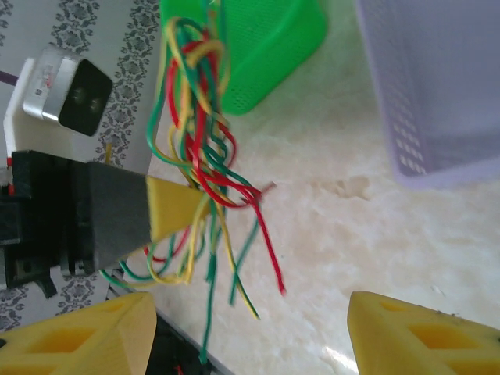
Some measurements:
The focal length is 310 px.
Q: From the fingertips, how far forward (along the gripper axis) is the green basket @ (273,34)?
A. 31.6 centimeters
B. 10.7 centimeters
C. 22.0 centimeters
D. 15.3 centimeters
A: A.
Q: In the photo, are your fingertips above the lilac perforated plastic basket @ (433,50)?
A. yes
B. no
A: B.
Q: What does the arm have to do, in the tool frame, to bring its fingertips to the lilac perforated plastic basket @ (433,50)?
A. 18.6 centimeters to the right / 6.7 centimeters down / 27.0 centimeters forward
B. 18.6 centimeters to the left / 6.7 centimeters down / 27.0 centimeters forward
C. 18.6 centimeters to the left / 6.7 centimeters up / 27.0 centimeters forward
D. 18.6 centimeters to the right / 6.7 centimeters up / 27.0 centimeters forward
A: D.
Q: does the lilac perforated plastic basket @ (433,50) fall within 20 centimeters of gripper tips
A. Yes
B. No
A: B.
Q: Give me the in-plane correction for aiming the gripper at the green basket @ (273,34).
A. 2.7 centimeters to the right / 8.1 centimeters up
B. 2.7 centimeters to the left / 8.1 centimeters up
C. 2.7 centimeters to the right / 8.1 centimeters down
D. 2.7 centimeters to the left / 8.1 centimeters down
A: A.
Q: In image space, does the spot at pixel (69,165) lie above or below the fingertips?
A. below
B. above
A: B.
